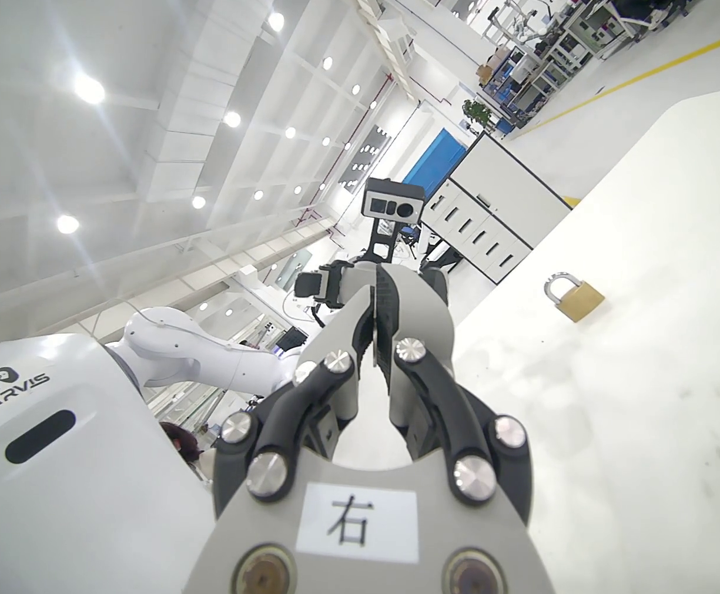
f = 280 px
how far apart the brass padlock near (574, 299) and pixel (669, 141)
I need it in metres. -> 0.30
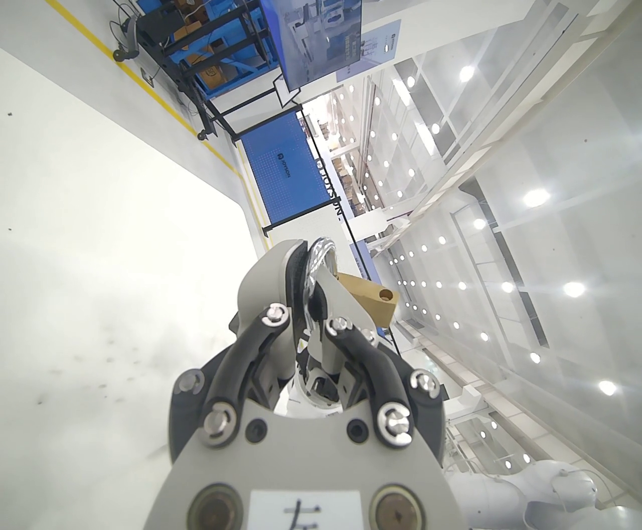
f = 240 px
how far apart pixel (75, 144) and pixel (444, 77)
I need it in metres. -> 7.21
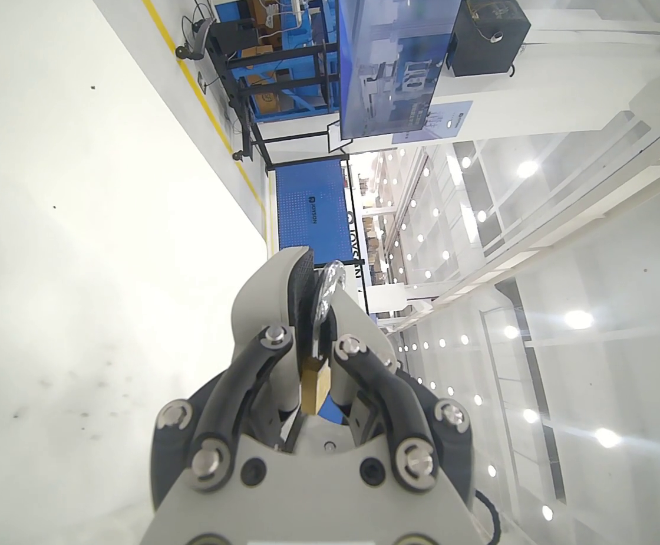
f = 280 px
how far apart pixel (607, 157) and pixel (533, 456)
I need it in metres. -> 5.98
